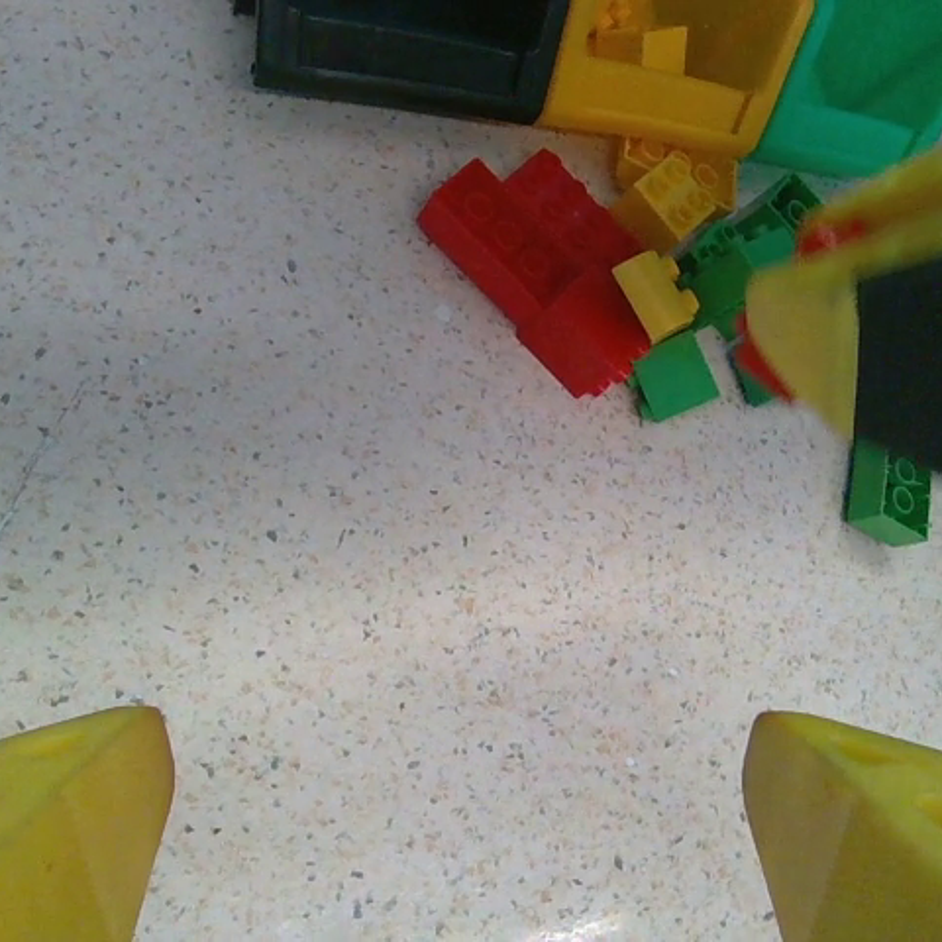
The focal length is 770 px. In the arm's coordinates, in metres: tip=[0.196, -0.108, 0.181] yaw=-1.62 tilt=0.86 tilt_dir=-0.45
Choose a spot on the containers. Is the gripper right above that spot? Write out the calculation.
Containers: pixel (662, 118)
Going straight down, the gripper lands at: (236, 722)
Error right in the picture ≈ 0.161 m
Error up in the picture ≈ 0.260 m
Picture right, in the arm's axes = (cos(yaw), sin(yaw)) = (cos(-1.62), sin(-1.62)) = (-0.049, -0.999)
Picture up, in the arm's axes = (-sin(yaw), cos(yaw)) = (0.999, -0.049)
Move = error right · picture right + error up · picture up = 0.161 · (-0.049, -0.999) + 0.260 · (0.999, -0.049) = (0.252, -0.174) m
New position = tip + move = (0.196, -0.108) + (0.252, -0.174) = (0.448, -0.282) m
Length of the move = √(0.252² + (-0.174)²) = 0.306 m
Lined up (within 0.02 m)? 0.306 ≥ 0.02, so no
